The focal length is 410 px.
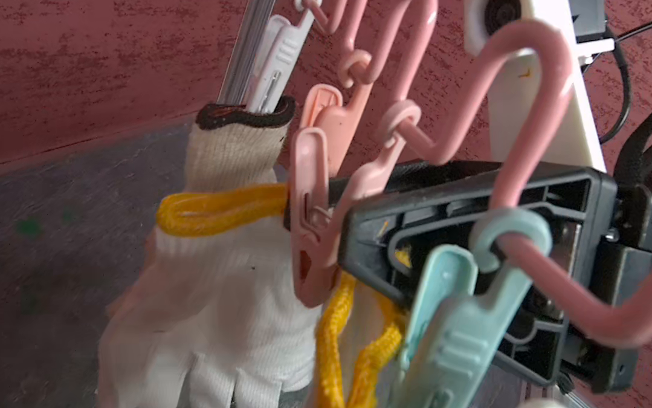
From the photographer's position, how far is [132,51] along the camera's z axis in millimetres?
588

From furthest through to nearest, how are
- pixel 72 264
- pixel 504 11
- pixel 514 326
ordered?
pixel 72 264
pixel 504 11
pixel 514 326

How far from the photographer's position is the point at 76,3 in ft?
1.58

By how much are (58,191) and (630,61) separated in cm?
75.1

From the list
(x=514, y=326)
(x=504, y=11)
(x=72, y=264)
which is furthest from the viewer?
(x=72, y=264)

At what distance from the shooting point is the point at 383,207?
0.351ft

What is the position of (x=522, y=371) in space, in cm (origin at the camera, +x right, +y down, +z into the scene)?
(5.8, 4.6, 11.8)

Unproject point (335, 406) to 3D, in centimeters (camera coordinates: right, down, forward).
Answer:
(0.2, 3.8, 8.1)

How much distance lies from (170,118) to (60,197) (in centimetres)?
25.0

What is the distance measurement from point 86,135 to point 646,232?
0.68m

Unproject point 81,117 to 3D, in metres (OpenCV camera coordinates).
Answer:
(-0.343, -0.114, 0.592)

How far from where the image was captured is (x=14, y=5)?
17.04 inches

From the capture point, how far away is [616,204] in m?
0.13

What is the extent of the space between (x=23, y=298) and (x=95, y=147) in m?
0.24

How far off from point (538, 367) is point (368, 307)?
56 mm

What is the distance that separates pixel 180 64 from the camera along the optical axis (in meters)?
0.69

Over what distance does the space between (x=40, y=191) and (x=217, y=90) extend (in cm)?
38.7

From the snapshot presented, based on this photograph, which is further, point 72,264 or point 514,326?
point 72,264

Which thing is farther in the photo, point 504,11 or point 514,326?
point 504,11

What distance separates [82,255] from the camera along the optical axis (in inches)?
19.24

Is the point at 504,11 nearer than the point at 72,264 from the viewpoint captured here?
Yes

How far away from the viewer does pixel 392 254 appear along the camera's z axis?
0.11m

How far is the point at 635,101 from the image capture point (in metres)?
0.52
